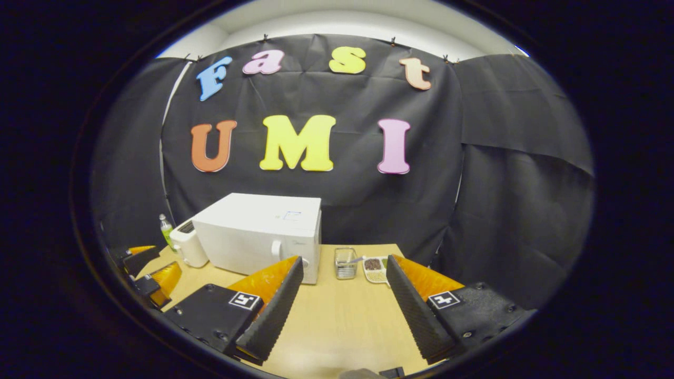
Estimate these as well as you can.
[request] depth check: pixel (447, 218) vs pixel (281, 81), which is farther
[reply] Pixel (447, 218).
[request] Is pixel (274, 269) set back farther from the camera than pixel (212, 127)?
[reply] Nope.
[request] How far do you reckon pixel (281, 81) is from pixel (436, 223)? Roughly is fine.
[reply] Approximately 126 centimeters.
